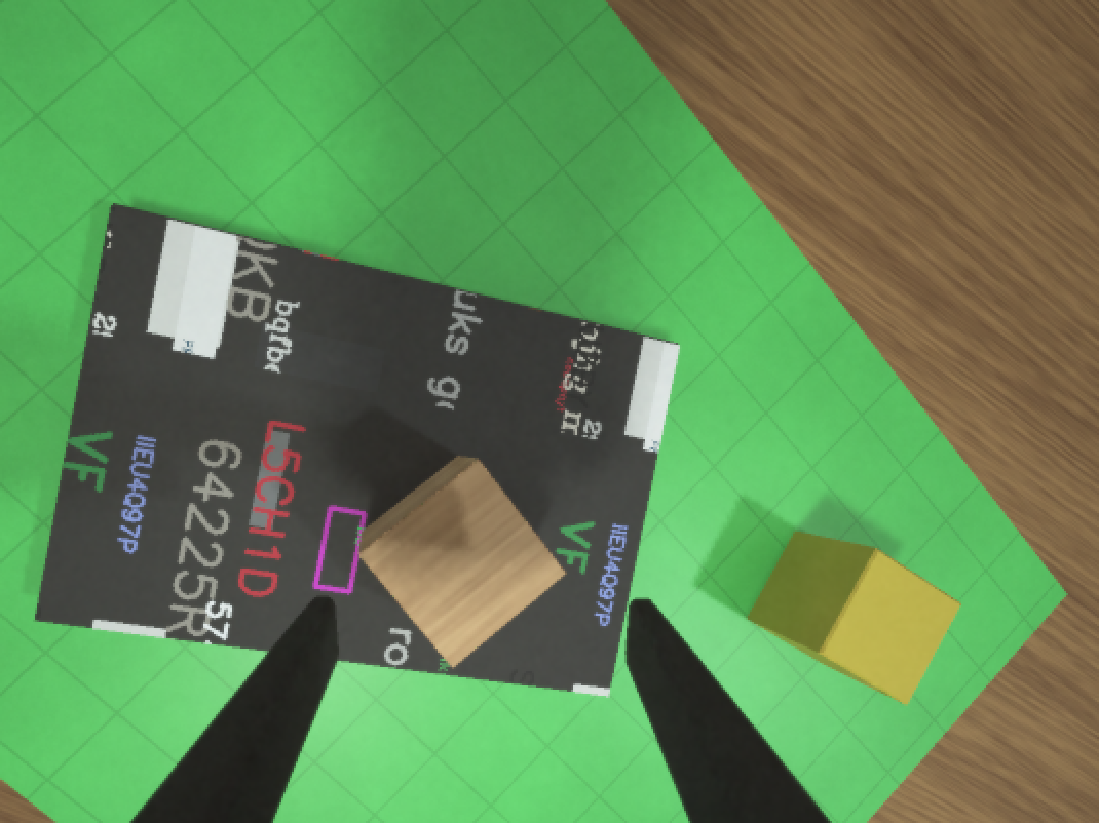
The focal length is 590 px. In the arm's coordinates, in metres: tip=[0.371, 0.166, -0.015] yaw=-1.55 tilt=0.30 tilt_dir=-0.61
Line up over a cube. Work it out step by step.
Cube: at (459, 557)
Going straight down, the gripper lands at: (456, 584)
Gap right in the picture ≈ 0.001 m
Gap up in the picture ≈ 0.008 m
Picture right, in the arm's axes = (cos(yaw), sin(yaw)) = (cos(-1.55), sin(-1.55)) = (0.021, -1.000)
Picture up, in the arm's axes = (-sin(yaw), cos(yaw)) = (1.000, 0.021)
Move = gap right · picture right + gap up · picture up = 0.001 · (0.021, -1.000) + 0.008 · (1.000, 0.021) = (0.008, -0.001) m
Goal = tip + move = (0.371, 0.166) + (0.008, -0.001) = (0.379, 0.165) m
Length of the move = √(0.008² + (-0.001)²) = 0.008 m
Already lined up (within 0.02 m)? 0.008 < 0.02, so yes
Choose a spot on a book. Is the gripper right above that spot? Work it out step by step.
Book: at (323, 434)
Going straight down, the gripper lands at: (456, 584)
Gap right in the picture ≈ -0.040 m
Gap up in the picture ≈ 0.044 m
Picture right, in the arm's axes = (cos(yaw), sin(yaw)) = (cos(-1.55), sin(-1.55)) = (0.021, -1.000)
Picture up, in the arm's axes = (-sin(yaw), cos(yaw)) = (1.000, 0.021)
Move = gap right · picture right + gap up · picture up = -0.040 · (0.021, -1.000) + 0.044 · (1.000, 0.021) = (0.043, 0.041) m
Goal = tip + move = (0.371, 0.166) + (0.043, 0.041) = (0.414, 0.207) m
Length of the move = √(0.043² + 0.041²) = 0.059 m
Lined up (within 0.02 m)? 0.059 ≥ 0.02, so no
